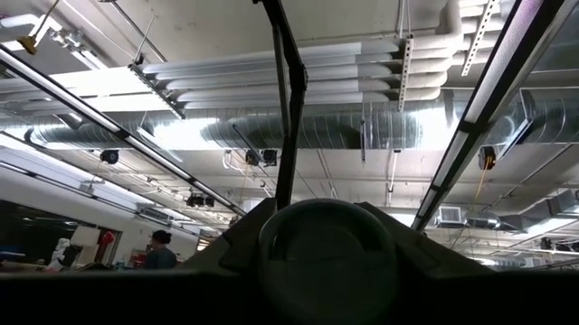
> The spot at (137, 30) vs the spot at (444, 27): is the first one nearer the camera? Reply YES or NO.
NO
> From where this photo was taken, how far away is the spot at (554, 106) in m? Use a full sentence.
From the lens, the spot at (554, 106) is about 2.27 m away.
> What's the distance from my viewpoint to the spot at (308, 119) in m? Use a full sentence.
The spot at (308, 119) appears at a camera distance of 2.73 m.
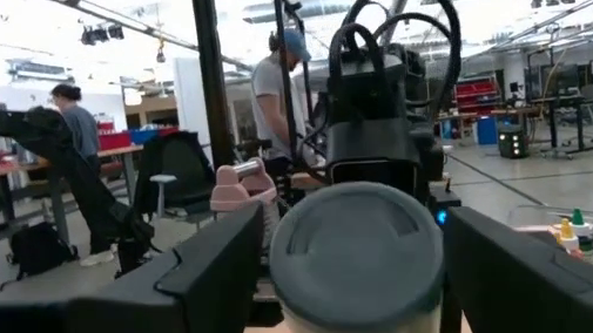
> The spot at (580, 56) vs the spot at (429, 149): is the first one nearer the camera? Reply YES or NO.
NO
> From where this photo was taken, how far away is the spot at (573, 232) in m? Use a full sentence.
From the lens, the spot at (573, 232) is about 0.54 m away.
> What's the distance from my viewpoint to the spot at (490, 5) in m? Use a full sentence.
The spot at (490, 5) appears at a camera distance of 5.30 m.
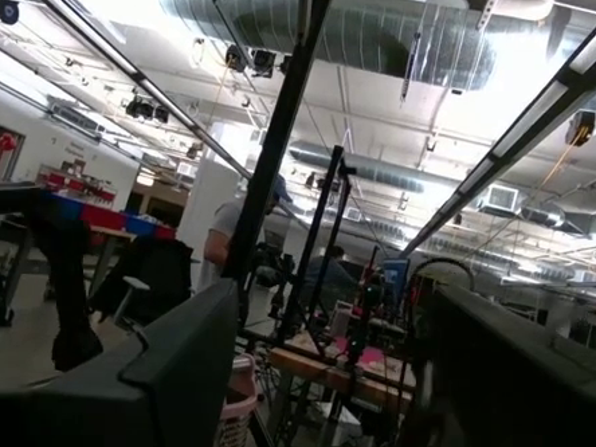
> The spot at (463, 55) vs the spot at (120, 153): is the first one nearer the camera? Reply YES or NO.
YES
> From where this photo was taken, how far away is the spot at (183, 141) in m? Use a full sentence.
From the lens, the spot at (183, 141) is about 5.94 m away.
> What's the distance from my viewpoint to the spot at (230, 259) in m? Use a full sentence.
The spot at (230, 259) appears at a camera distance of 0.79 m.
